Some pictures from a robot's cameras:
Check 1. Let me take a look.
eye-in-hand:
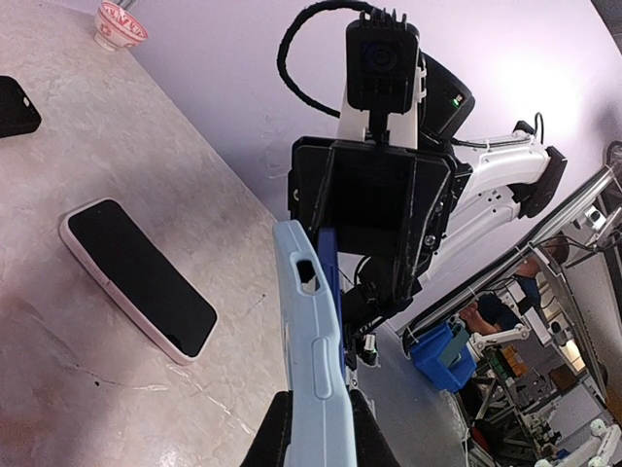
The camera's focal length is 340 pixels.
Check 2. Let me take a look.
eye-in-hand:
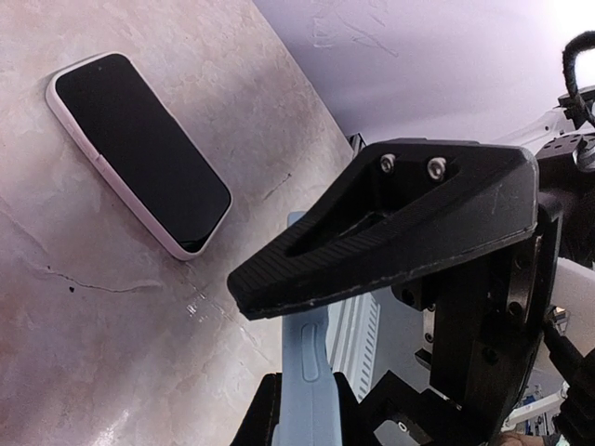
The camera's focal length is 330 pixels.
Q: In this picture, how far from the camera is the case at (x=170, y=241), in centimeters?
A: about 19.4 cm
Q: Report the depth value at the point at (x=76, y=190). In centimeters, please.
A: about 15.6 cm
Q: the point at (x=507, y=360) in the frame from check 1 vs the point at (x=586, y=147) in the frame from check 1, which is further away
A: the point at (x=507, y=360) in the frame from check 1
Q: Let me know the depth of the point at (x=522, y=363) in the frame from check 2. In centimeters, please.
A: about 9.2 cm
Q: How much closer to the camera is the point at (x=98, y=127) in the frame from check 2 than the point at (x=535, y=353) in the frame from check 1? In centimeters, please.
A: 304.4 cm
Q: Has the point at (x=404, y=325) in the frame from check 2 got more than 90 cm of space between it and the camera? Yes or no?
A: no
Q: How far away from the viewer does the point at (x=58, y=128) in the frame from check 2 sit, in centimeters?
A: about 15.3 cm
